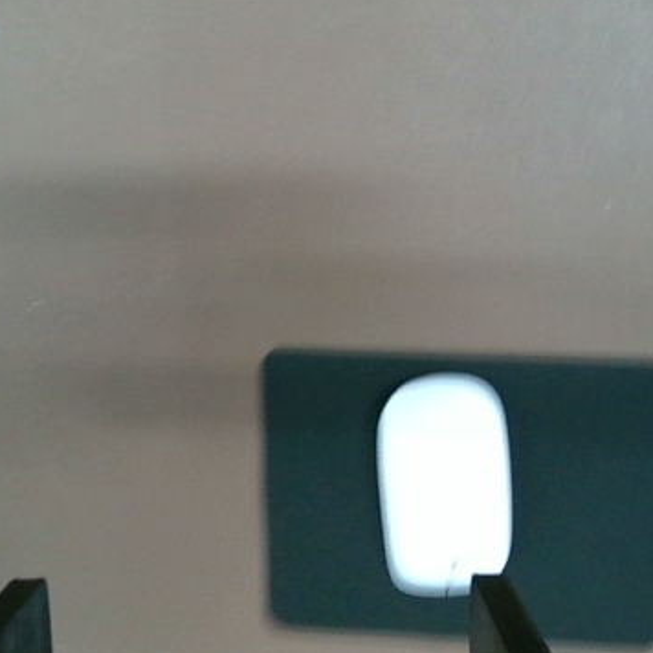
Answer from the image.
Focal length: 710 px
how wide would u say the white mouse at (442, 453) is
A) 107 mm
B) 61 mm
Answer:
B)
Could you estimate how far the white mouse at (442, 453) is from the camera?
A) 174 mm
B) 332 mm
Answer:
B)
